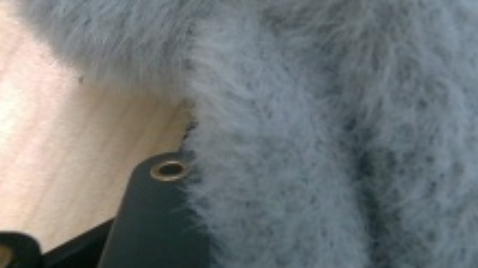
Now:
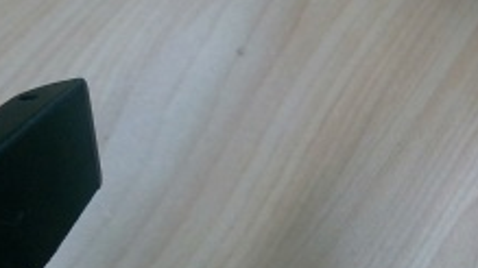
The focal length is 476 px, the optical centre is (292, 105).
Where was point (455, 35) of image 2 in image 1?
hidden
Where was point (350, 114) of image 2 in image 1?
hidden
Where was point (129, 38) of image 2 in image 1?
out of view
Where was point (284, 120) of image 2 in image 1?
[59, 208]
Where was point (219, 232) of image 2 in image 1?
out of view
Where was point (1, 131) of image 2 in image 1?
on the gripper
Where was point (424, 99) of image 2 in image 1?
hidden
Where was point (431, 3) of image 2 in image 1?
out of view
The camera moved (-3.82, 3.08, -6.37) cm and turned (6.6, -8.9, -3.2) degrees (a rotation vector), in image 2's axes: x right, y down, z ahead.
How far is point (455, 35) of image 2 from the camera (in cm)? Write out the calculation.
In image 1: hidden, so can't triangulate
Depth ≈ 21.5 cm
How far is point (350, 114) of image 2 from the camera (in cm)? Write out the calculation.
In image 1: hidden, so can't triangulate
Depth ≈ 19.0 cm
